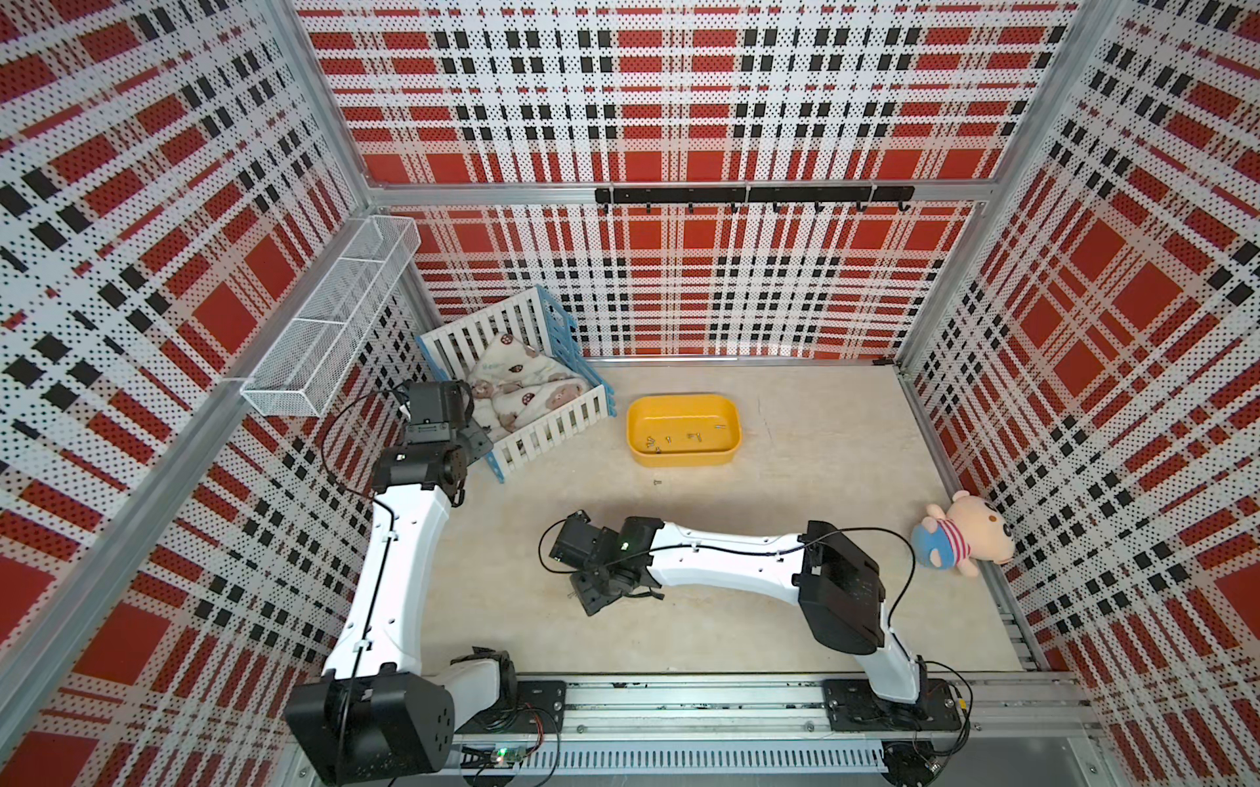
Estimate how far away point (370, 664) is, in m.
0.391
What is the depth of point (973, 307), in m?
1.014
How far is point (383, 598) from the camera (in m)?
0.423
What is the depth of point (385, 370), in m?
1.005
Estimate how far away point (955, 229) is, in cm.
99.8
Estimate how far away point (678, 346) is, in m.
1.280
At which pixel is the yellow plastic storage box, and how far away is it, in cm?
(664, 430), 108.9 cm
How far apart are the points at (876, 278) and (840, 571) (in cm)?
80.4
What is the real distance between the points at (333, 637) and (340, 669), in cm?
57.5
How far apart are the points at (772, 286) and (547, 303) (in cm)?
53.2
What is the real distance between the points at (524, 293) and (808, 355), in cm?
73.8
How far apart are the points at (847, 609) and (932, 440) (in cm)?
81.3
